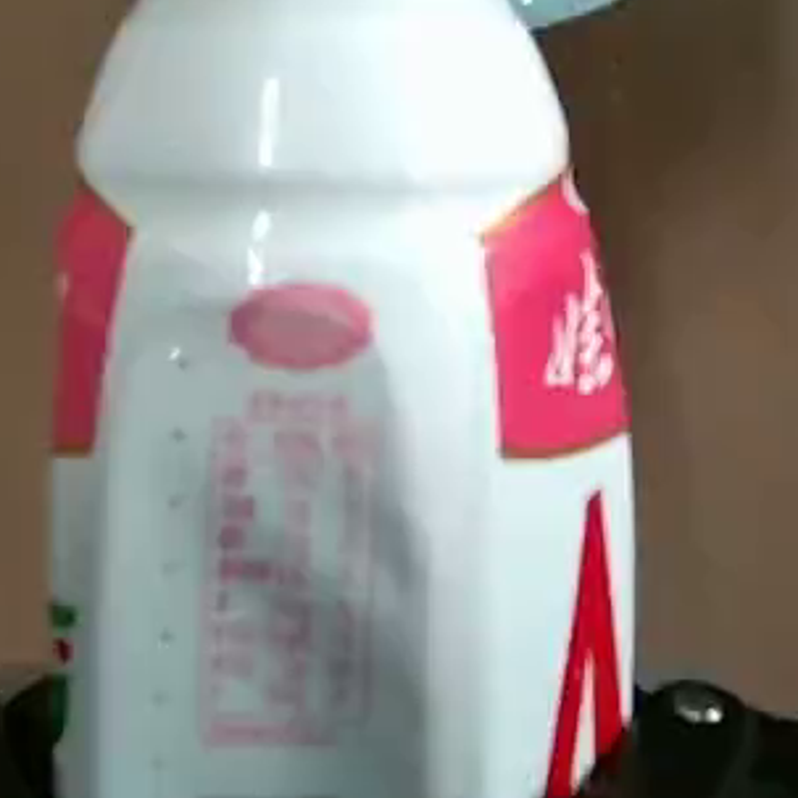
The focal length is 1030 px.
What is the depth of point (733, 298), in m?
0.21
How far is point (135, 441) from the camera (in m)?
0.08
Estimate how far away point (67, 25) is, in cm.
22.9
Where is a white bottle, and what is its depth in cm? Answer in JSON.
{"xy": [354, 649], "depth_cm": 8.5}
